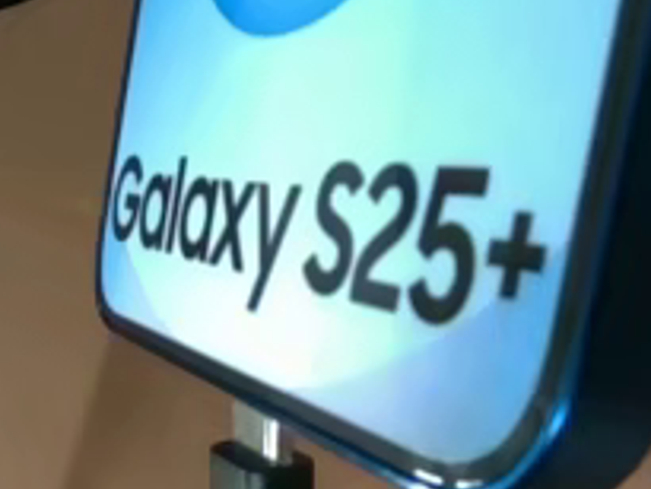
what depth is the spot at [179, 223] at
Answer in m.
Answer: Roughly 0.094 meters.
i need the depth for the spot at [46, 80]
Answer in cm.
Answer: Roughly 85.9 centimeters.
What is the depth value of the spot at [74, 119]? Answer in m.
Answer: Roughly 0.870 meters.
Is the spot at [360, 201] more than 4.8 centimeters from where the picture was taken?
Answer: Yes.
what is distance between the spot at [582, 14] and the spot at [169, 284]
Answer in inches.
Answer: Roughly 1.9 inches.
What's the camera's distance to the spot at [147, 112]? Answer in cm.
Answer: Roughly 10.5 centimeters.
